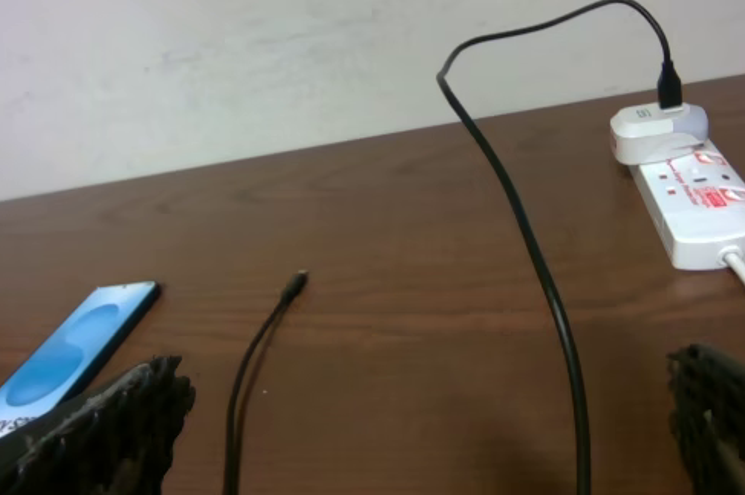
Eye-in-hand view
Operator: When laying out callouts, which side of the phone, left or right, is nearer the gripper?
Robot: Right.
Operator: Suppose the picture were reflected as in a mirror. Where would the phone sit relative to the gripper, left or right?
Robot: Right.
